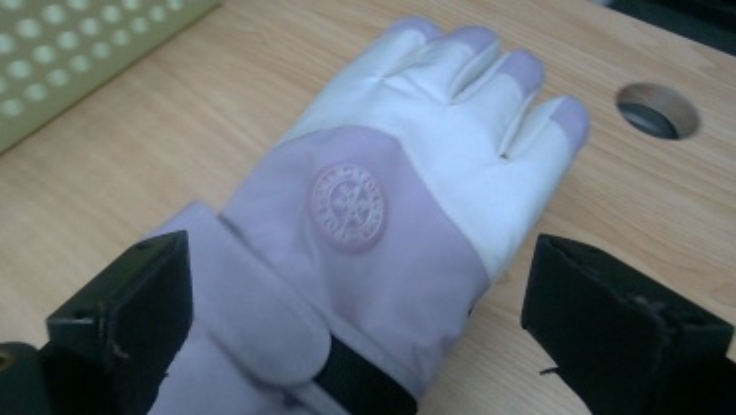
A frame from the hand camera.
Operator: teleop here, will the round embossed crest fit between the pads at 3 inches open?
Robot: yes
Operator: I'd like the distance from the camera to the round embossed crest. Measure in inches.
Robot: 5.6 inches
